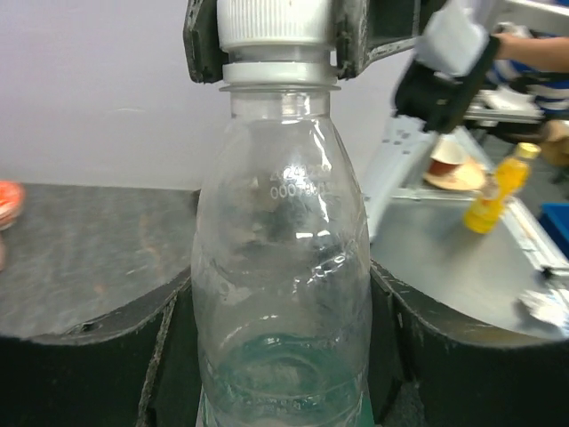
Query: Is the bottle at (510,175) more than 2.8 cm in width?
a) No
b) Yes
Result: b
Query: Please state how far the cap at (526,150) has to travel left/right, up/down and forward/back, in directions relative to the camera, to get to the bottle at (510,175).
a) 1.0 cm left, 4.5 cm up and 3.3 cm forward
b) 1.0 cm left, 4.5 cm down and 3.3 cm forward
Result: b
